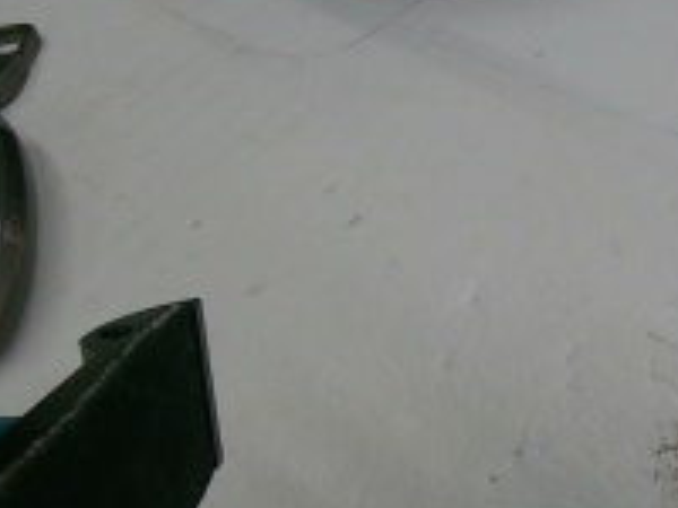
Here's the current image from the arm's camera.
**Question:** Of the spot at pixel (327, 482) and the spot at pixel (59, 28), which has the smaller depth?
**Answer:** spot at pixel (327, 482)

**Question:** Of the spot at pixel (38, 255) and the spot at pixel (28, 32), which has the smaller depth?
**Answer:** spot at pixel (38, 255)

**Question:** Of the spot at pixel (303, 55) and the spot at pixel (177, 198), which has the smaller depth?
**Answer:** spot at pixel (177, 198)

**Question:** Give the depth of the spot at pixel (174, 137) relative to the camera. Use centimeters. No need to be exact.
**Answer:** 24

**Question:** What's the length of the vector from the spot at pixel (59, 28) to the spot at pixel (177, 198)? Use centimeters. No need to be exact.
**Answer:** 11

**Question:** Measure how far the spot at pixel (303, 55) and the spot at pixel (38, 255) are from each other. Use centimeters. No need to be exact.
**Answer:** 10

